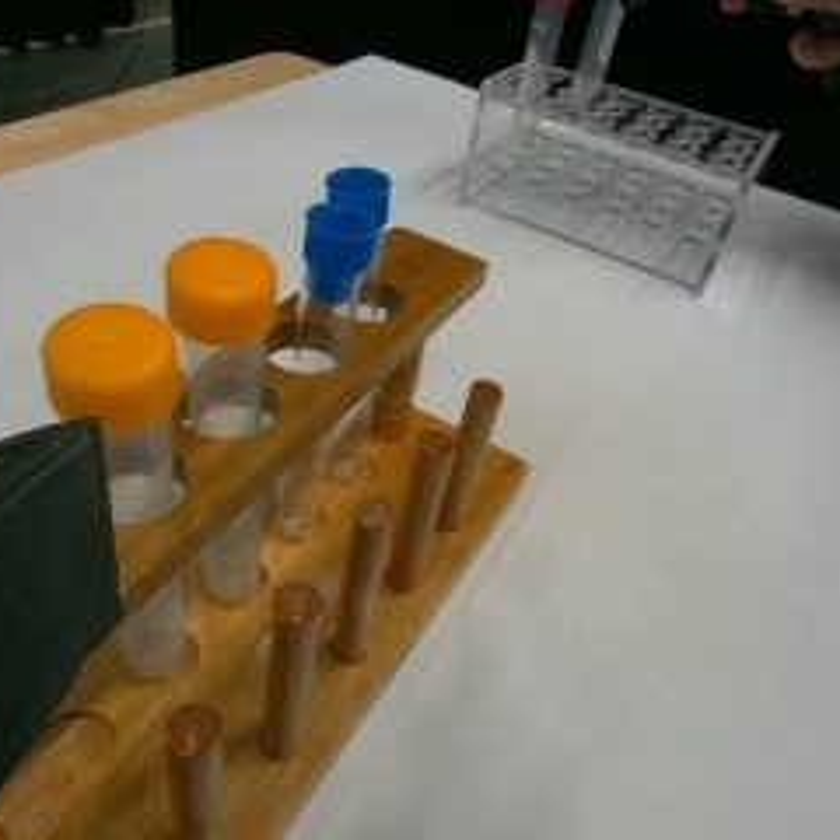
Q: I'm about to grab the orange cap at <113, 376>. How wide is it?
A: 0.8 in.
